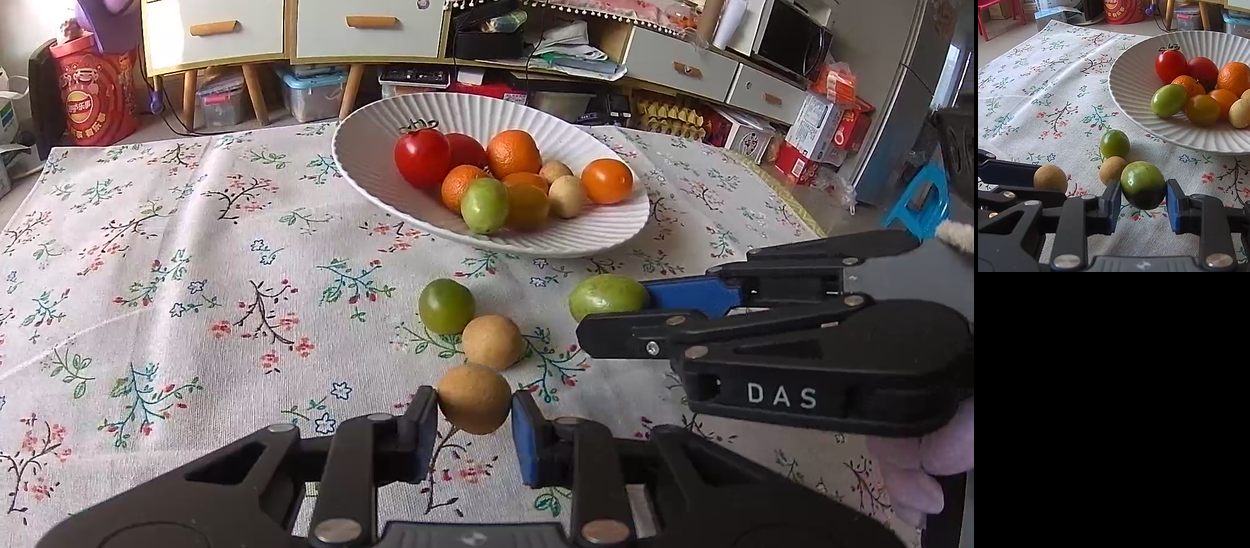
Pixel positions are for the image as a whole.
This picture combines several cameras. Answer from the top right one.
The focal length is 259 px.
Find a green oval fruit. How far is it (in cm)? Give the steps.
Pixel: (1143, 184)
Opposite edges: (1143, 161), (1143, 209)
Span in pixels = 209 - 161 = 48 px
True span ≈ 2.7 cm
Depth = focal length * true span / span in pixels = 259 * 2.7 / 48 = 14.6 cm
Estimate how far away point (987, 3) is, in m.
1.483
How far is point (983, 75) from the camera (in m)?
0.388
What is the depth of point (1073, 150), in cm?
24.4
